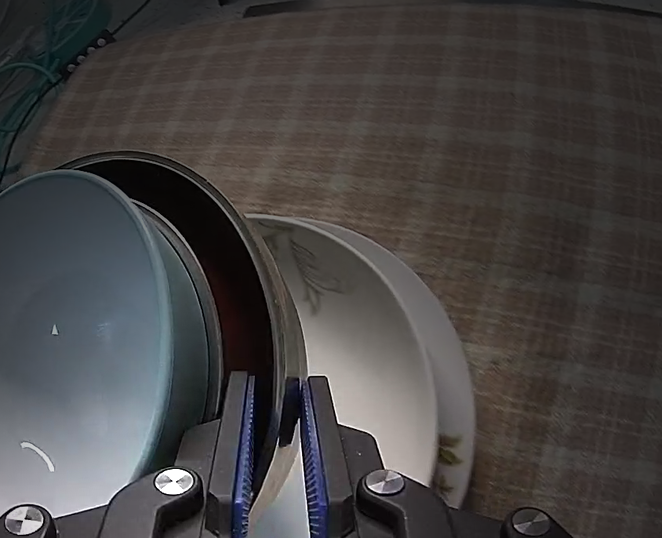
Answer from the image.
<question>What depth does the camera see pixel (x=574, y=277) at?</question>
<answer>216 millimetres, roughly.</answer>
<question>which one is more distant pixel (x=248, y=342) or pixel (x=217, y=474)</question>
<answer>That would be pixel (x=248, y=342).</answer>
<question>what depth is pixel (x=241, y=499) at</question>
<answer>75 millimetres or so.</answer>
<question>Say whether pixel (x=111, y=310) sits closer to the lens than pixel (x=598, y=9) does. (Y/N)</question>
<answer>Y</answer>
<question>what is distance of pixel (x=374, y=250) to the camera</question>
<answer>About 219 millimetres.</answer>
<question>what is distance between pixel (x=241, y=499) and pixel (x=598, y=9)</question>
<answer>I'd say 395 millimetres.</answer>
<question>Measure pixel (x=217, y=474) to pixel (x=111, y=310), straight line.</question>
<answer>The distance is about 60 millimetres.</answer>
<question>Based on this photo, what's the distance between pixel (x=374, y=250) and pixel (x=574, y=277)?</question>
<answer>I'd say 101 millimetres.</answer>
